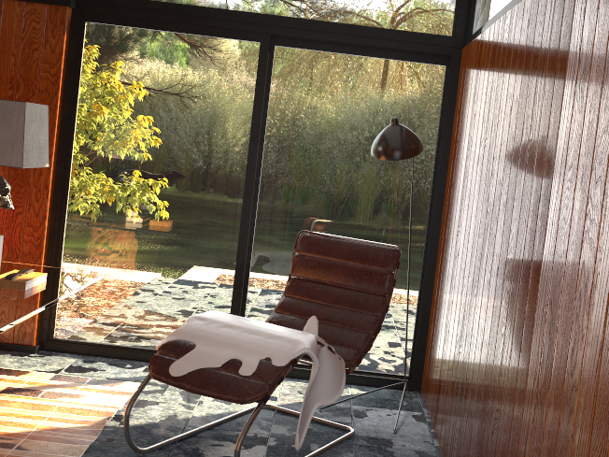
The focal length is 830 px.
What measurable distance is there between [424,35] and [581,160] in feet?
8.65

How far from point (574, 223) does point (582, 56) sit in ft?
1.52

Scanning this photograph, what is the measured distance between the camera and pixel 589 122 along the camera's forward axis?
6.74 ft

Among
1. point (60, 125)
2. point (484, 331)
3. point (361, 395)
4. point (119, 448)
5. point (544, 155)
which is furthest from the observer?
point (60, 125)

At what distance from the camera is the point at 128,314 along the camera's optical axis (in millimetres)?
4808

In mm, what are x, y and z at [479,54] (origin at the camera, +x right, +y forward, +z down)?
(847, 3936, -841)

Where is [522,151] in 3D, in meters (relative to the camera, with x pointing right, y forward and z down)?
(0.75, 2.79, -0.26)

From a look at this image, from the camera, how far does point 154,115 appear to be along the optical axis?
469cm

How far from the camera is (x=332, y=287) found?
4175 millimetres

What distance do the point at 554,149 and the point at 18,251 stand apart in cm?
331

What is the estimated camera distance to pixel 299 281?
4.27 meters

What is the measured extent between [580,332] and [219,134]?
3.05m

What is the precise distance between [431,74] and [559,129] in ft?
7.80

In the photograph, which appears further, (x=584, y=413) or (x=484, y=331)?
(x=484, y=331)

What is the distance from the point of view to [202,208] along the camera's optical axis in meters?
4.73

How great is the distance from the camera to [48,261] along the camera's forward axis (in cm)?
478

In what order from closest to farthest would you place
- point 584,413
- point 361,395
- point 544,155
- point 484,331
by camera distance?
1. point 584,413
2. point 544,155
3. point 484,331
4. point 361,395

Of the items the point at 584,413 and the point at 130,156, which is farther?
the point at 130,156

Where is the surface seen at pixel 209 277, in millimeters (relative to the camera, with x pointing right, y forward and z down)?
(-536, 4767, 274)

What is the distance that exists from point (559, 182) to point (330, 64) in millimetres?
2589

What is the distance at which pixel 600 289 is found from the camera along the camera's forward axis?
1.85m

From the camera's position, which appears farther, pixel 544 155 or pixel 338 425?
pixel 338 425

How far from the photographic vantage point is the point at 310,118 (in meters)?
4.70
